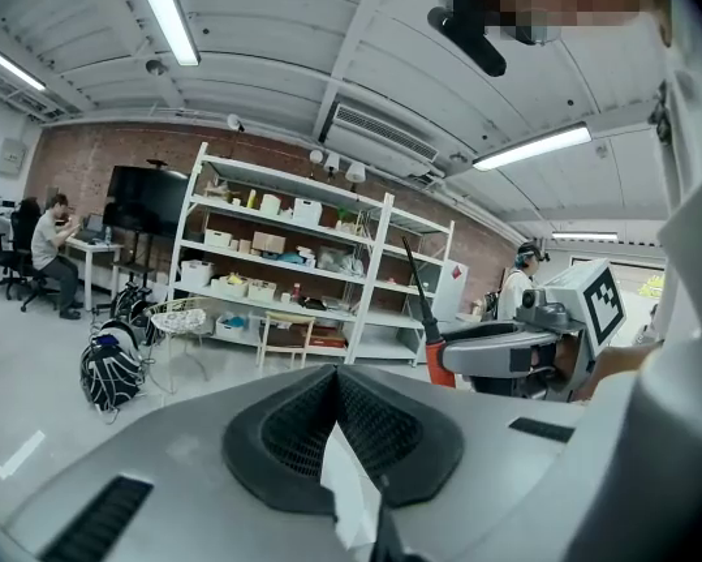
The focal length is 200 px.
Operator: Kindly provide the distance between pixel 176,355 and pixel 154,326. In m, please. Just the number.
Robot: 0.34
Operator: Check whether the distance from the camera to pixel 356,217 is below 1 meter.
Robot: Nope.
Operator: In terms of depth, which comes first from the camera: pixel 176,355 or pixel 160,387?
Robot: pixel 160,387
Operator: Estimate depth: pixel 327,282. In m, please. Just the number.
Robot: 2.47
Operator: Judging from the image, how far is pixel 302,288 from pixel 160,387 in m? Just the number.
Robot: 1.75
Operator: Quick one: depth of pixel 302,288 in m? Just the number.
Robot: 2.37
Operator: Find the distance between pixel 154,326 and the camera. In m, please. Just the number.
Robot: 1.26
